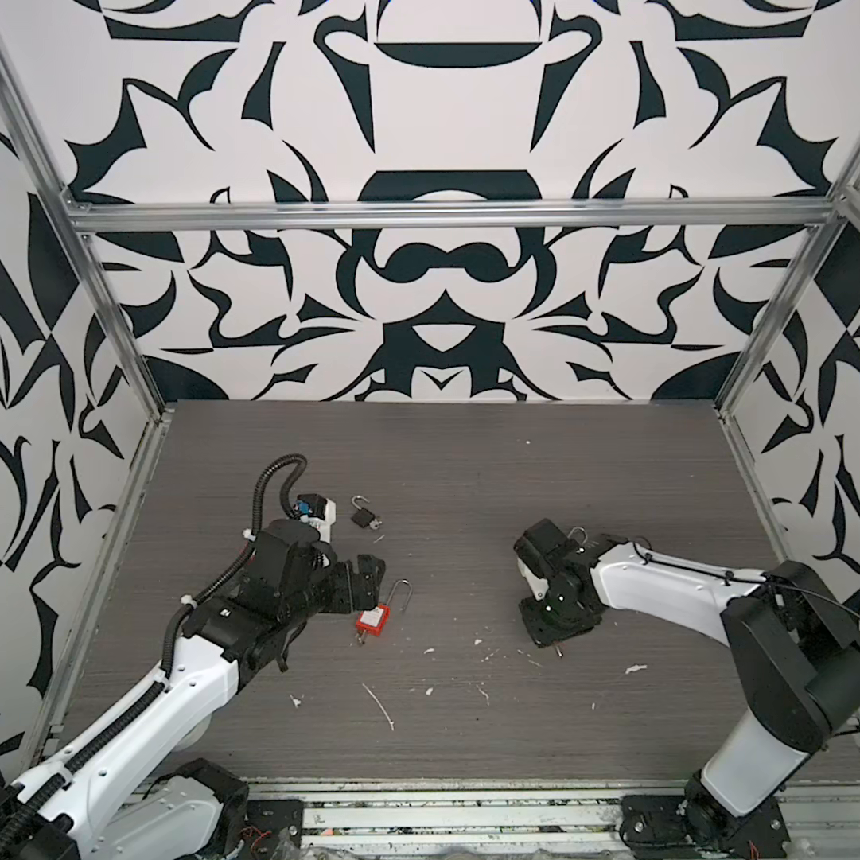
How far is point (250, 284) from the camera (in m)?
1.08
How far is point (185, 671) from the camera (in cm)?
52.5
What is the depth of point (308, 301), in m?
1.11
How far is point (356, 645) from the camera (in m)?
0.91
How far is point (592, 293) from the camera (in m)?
1.10
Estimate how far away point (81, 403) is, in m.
1.04
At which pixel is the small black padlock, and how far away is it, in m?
(363, 516), 1.066 m
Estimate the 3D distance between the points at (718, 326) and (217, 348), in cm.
97.4
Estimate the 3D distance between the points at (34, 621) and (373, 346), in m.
0.73
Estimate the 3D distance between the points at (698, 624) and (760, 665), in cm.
8.0
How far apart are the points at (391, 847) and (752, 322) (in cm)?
108.4
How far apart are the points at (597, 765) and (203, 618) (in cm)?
56.4
